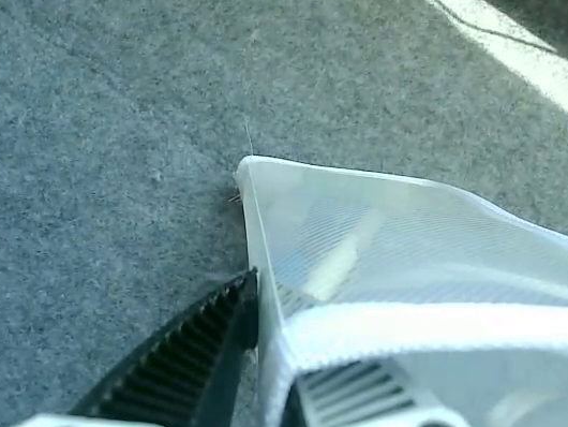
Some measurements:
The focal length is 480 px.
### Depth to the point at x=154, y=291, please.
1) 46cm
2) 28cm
2

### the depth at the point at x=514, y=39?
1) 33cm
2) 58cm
1

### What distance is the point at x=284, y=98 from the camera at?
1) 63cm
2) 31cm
2

